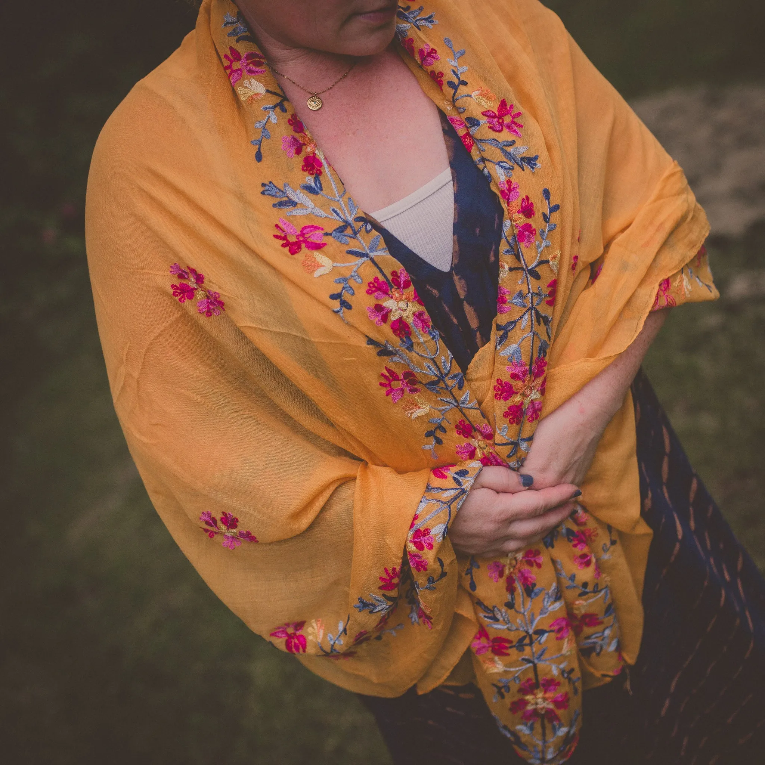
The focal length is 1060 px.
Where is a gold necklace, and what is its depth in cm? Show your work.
Pixel: (314, 95)
Endpoints: (274, 73), (349, 73)
Size in pixels = 349 - 274 = 75 px
Physical size ≈ 8.5 cm
Depth = focal length · physical size / size in pixels = 1060 · 8.5 / 75 = 120.1 cm
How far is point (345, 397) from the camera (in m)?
1.181
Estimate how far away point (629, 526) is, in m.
1.274
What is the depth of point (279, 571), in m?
1.261
